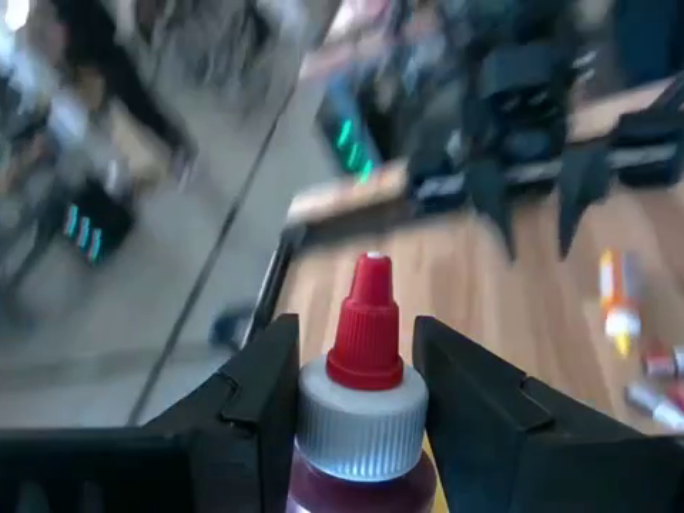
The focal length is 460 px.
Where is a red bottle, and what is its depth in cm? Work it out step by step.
Pixel: (361, 472)
Endpoints: (299, 383), (423, 383)
Size in the image = 423 - 299 = 124 px
Real size ≈ 2.4 cm
Depth = focal length × real size / size in the image = 460 × 2.4 / 124 = 8.9 cm
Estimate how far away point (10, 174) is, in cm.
336.8
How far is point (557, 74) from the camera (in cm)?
30.2
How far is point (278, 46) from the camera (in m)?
5.093
